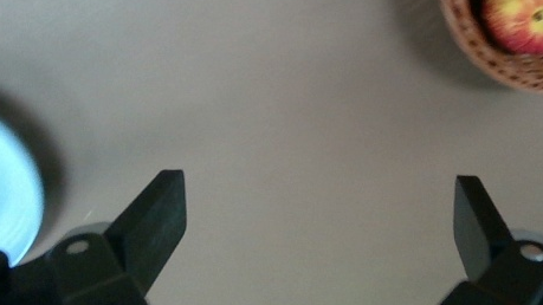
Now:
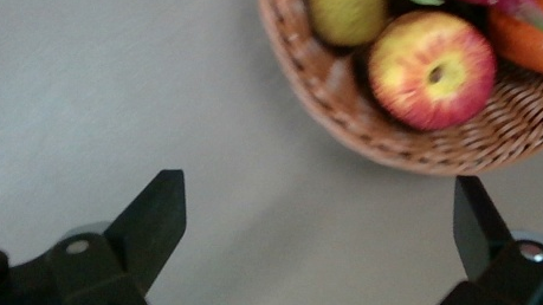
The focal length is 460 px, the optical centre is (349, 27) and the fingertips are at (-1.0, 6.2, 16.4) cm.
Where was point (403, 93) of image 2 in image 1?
[514, 21]
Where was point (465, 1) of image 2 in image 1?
out of view
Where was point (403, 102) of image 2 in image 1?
[512, 27]
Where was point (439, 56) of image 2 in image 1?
out of view
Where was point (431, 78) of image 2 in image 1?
[536, 17]
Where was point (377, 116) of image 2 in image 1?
[479, 31]
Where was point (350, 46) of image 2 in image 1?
out of view
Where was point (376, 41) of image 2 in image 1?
out of view
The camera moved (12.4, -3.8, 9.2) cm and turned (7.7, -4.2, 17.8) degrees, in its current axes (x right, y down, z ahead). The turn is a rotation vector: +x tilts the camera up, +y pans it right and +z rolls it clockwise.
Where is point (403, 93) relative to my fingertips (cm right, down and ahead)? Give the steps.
Same point in image 1: (514, 21)
Lens distortion: small
Corrected for the turn = (514, 21) rotated by (-7.7, 4.2, -17.8) degrees = (552, 26)
Disparity in x = 552 - 403 = 149 px
Pixels from centre = 552 - 349 = 203 px
Depth = (focal length * move right - pixels from centre * move ahead) / disparity = (460 * 12.4 - 203 * 9.2) / 149 = (5704 - 1867.6) / 149 = 3836.4 / 149 = 25.7 cm
Right of the camera = (x - centre x) * depth / focal length = (403 - 349) * 25.7 / 460 = 3.0 cm
Down from the camera = (y - centre y) * depth / focal length = (93 - 27) * 25.7 / 460 = 3.7 cm
Offset = (right, down, depth) - fingertips = (3.0, 3.7, 25.7) - (-1.0, 6.2, 16.4) = (4.0, -2.5, 9.3) cm
Between the fingers? no
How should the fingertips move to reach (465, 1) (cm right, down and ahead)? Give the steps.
Same point in image 1: out of view, so can't triangulate
Depth by eye ~ 28.9 cm
Right of the camera = (x - centre x) * depth / focal length = (465 - 349) * 28.9 / 460 = 7.3 cm
Down from the camera = (y - centre y) * depth / focal length = (1 - 27) * 28.9 / 460 = -1.6 cm
Offset = (right, down, depth) - fingertips = (7.3, -1.6, 28.9) - (-1.0, 6.2, 16.4) = (8.3, -7.8, 12.5) cm
Between the fingers? no
